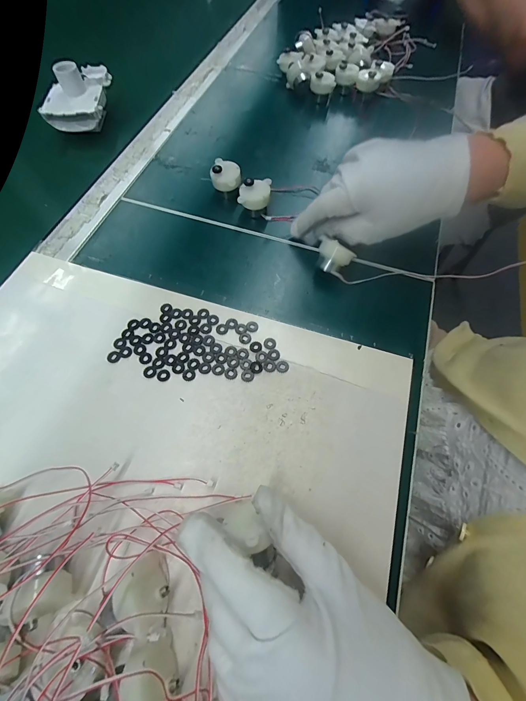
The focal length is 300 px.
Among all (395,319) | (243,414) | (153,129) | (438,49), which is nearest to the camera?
(243,414)

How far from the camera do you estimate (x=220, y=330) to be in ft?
0.871

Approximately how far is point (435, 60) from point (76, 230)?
617 mm

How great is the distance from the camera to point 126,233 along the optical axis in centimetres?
31.5

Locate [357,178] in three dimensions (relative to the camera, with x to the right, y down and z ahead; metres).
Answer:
(0.078, -0.142, 0.245)

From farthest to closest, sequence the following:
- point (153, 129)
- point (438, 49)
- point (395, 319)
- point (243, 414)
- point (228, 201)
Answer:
point (438, 49), point (153, 129), point (228, 201), point (395, 319), point (243, 414)

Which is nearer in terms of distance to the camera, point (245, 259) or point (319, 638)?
point (319, 638)

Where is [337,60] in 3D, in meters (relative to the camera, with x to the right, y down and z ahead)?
(0.105, -0.409, 0.419)

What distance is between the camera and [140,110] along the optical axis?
1.045m

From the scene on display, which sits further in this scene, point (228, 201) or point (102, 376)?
point (228, 201)

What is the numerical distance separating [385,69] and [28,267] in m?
0.511

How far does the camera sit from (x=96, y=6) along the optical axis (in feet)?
2.744

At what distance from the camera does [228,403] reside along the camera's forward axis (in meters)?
0.239

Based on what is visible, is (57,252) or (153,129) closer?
(57,252)

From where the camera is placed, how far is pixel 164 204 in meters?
0.330

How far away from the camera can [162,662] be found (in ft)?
0.545

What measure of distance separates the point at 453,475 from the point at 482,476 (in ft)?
0.102

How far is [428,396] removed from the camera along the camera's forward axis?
0.320 meters

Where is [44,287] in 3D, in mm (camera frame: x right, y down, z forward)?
(-204, -59, 277)

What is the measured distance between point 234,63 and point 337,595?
0.649m

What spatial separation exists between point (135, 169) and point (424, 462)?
0.455 m

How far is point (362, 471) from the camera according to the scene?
0.218m

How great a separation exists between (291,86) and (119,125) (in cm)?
88.0
